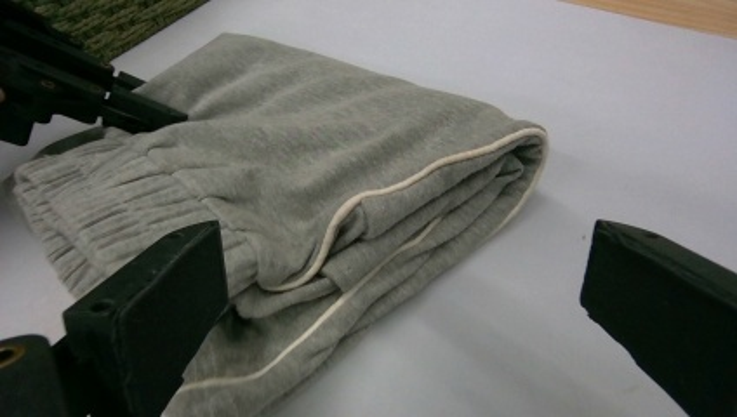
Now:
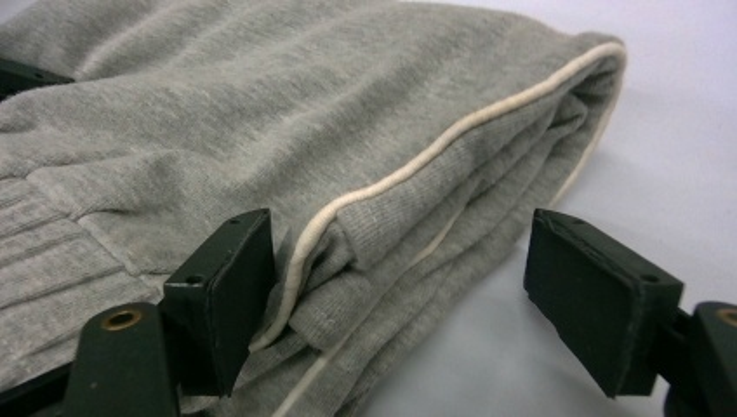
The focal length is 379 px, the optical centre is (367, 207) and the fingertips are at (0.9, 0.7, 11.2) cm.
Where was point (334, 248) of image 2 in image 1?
[355, 223]
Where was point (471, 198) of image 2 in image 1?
[445, 213]
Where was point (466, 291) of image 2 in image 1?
[438, 274]
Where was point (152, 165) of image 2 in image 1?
[246, 173]
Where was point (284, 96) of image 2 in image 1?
[333, 139]
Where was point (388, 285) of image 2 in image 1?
[386, 259]
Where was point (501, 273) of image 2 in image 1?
[463, 267]
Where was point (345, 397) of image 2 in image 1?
[352, 324]
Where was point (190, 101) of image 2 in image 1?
[274, 137]
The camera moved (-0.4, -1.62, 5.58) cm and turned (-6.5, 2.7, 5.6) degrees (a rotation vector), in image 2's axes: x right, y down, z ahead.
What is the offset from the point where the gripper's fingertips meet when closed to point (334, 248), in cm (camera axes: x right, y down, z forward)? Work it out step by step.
In image 1: (355, 223)
Lens distortion: small
With the camera's turn undone = (355, 223) rotated by (6.5, -2.7, -5.6) degrees = (337, 182)
Disparity in y = 182 - 248 = -66 px
Pixels from centre = 182 - 207 = -25 px
Depth = (focal length × move down - pixels from centre × move ahead) / disparity = (379 × (-1.62) - (-25) × 5.58) / (-66) = (-613.98 - (-139.5)) / (-66) = -474.48 / (-66) = 7.2 cm
Right of the camera = (x - centre x) × depth / focal length = (334 - 367) × 7.2 / 379 = -0.6 cm
Down from the camera = (y - centre y) × depth / focal length = (248 - 207) × 7.2 / 379 = 0.8 cm
From the fingertips = (right, down, depth) - fingertips = (-0.6, 0.8, 7.2) - (0.9, 0.7, 11.2) = (-1.5, 0.1, -4.0) cm
Between the fingers? maybe
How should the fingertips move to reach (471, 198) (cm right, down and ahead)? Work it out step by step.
In image 1: (445, 213)
Lens distortion: small
With the camera's turn undone = (445, 213) rotated by (6.5, -2.7, -5.6) degrees = (425, 163)
Disparity in x = 425 - 471 = -46 px
Pixels from centre = 425 - 367 = 58 px
Depth = (focal length × move right - pixels from centre × move ahead) / disparity = (379 × (-0.4) - 58 × 5.58) / (-46) = (-151.6 - 323.64) / (-46) = -475.24 / (-46) = 10.3 cm
Right of the camera = (x - centre x) × depth / focal length = (471 - 367) × 10.3 / 379 = 2.8 cm
Down from the camera = (y - centre y) × depth / focal length = (198 - 207) × 10.3 / 379 = -0.2 cm
From the fingertips = (right, down, depth) - fingertips = (2.8, -0.2, 10.3) - (0.9, 0.7, 11.2) = (1.9, -0.9, -0.9) cm
Between the fingers? maybe
